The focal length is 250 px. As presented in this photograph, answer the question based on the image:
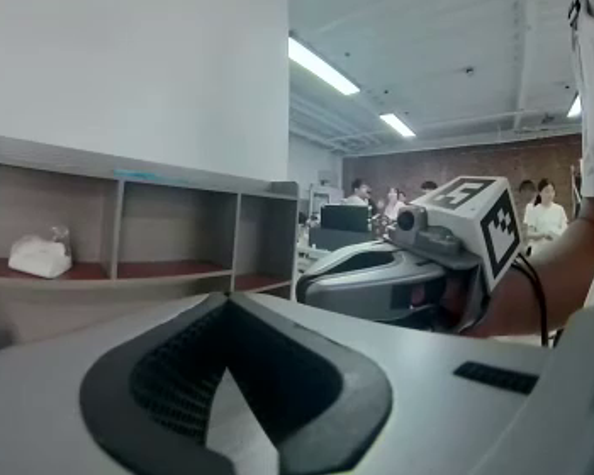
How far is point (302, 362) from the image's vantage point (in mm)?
79

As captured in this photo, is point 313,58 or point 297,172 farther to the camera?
point 297,172

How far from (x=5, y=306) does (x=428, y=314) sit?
73.6 cm

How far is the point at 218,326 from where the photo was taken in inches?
4.31

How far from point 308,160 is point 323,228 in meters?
2.425

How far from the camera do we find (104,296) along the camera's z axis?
53.3cm

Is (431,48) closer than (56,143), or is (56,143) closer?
(56,143)

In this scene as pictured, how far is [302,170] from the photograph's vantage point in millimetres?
5079

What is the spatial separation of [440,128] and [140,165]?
17.977 ft

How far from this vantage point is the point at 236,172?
809 mm

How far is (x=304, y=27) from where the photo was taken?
193.0 centimetres

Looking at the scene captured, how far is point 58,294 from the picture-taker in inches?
17.42

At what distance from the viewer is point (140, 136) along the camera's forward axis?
1.746 feet

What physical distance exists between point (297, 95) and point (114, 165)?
11.440ft

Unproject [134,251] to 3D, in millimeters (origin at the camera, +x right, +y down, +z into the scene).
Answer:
(-404, 57, 580)

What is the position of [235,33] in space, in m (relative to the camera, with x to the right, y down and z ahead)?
(-0.186, -0.725, 0.706)

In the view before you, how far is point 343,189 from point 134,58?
5902mm

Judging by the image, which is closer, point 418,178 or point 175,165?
point 175,165

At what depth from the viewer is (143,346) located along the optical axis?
2.66 inches

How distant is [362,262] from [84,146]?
610 millimetres

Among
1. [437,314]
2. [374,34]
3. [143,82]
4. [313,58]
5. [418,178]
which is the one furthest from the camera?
[418,178]

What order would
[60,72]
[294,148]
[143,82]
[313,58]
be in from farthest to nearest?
[294,148], [313,58], [143,82], [60,72]

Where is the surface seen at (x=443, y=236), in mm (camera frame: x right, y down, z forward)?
(119, 4, 211)
